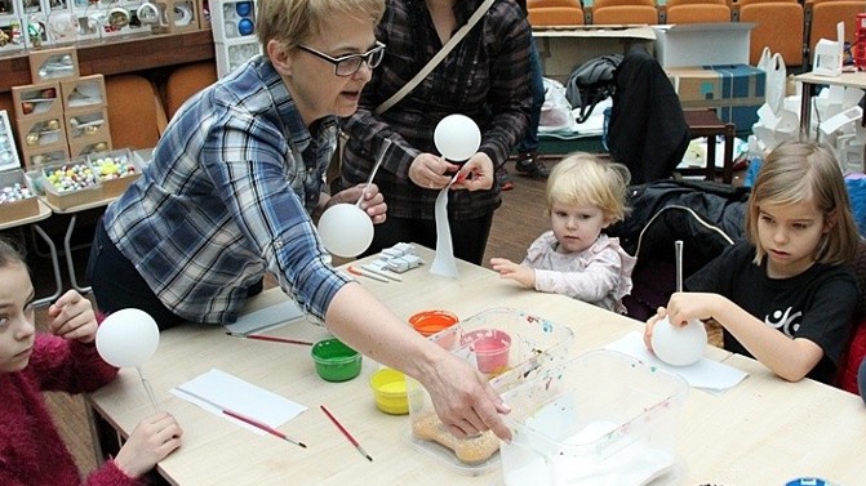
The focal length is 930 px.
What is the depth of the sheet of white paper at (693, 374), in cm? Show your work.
Opposite edges: (618, 339), (736, 385)
Real size ≈ 22.9 cm
Apparent size = √((736 - 618)² + (385 - 339)²) = 127 px
Distance from the camera = focal length × real size / apparent size = 930 × 22.9 / 127 = 167.7 cm
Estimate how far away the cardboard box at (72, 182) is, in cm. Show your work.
Opposite edges: (44, 194), (98, 177)
Real size ≈ 25.4 cm
Apparent size = √((98 - 44)² + (194 - 177)²) = 57 px
Distance from the camera = focal length × real size / apparent size = 930 × 25.4 / 57 = 414.4 cm
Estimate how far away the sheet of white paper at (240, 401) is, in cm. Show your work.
Opposite edges: (172, 390), (306, 409)
Real size ≈ 24.0 cm
Apparent size = √((306 - 172)² + (409 - 390)²) = 135 px
Distance from the camera = focal length × real size / apparent size = 930 × 24.0 / 135 = 165.3 cm
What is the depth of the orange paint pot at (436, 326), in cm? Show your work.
Opposite edges: (408, 321), (459, 321)
Real size ≈ 10.2 cm
Apparent size = 459 - 408 = 51 px
Distance from the camera = focal length × real size / apparent size = 930 × 10.2 / 51 = 186.0 cm
